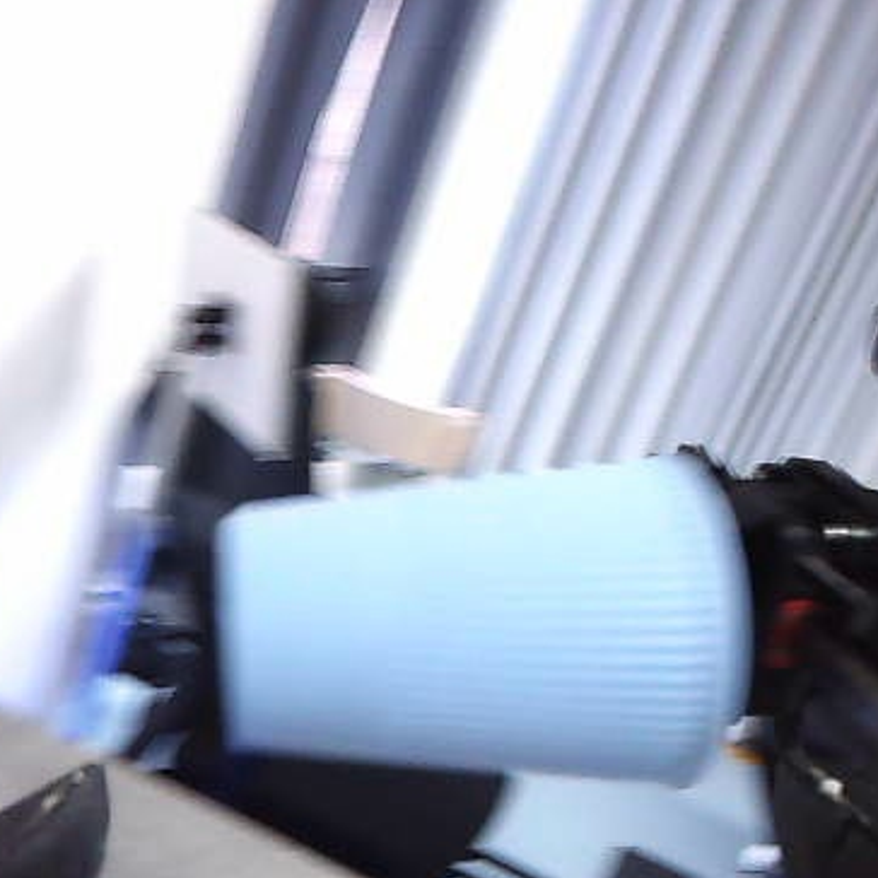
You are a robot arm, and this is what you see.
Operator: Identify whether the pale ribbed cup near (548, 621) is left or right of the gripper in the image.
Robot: right
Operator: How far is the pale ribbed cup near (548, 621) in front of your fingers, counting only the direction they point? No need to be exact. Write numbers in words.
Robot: twelve centimetres
